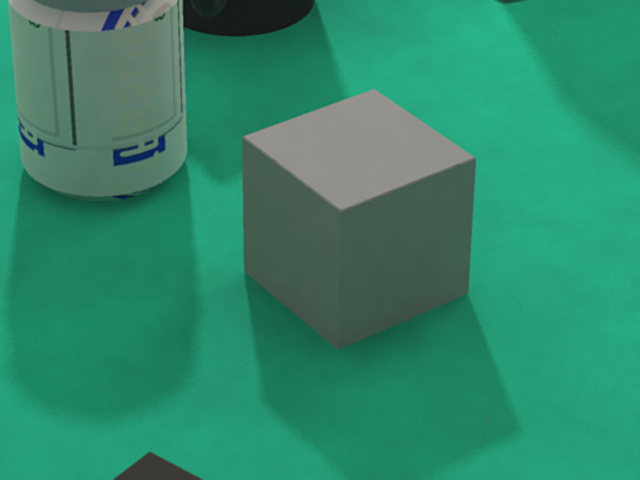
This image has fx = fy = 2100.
The range from the camera to pixel (107, 106) is 75 cm.
From the viewpoint of this photo, pixel (437, 454) is 66 cm away.
From where the picture was taken, pixel (339, 223) is about 68 cm away.
Seen from the camera, the cube at (357, 216) lies at a depth of 68 cm.
The image puts pixel (267, 189) at a depth of 71 cm.
